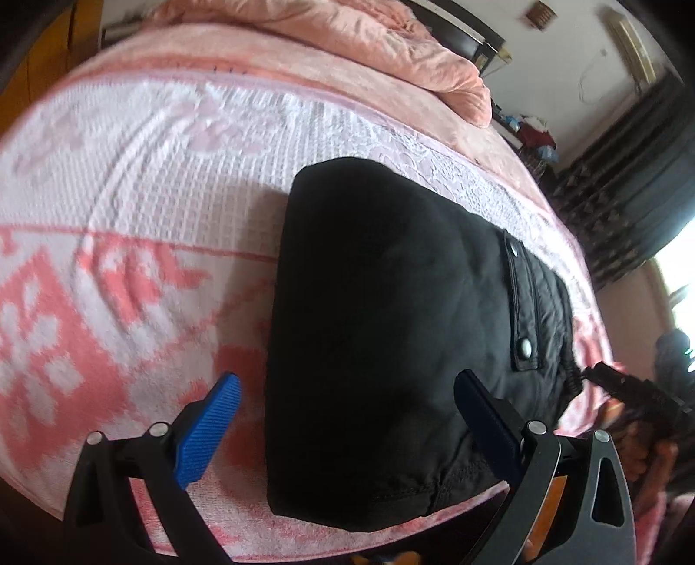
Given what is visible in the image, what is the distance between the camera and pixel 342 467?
0.340 feet

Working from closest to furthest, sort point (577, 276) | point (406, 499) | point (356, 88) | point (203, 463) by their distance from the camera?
1. point (203, 463)
2. point (406, 499)
3. point (356, 88)
4. point (577, 276)

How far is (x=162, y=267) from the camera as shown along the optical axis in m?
0.162

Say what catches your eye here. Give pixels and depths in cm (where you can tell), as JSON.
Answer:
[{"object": "black pants", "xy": [391, 330], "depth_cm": 13.4}, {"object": "crumpled pink duvet", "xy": [347, 44]}]

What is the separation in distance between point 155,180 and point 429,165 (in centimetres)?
39.3

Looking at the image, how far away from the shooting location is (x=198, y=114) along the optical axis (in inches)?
9.35

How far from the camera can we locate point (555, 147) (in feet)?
5.007

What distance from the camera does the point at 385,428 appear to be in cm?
11.3

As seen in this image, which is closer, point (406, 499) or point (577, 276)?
point (406, 499)

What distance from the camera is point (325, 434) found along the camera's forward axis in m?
0.112

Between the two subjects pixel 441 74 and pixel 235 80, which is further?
pixel 441 74

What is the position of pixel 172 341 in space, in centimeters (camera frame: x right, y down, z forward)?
(-11.7, 3.1, 14.8)

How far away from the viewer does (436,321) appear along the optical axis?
5.61 inches

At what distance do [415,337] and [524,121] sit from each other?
236.7cm

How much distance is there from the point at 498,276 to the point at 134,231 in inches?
11.29

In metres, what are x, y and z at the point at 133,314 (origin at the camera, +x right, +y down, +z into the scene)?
(-0.149, 0.013, 0.140)

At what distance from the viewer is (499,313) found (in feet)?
0.544

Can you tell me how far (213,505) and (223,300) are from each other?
14.3 cm
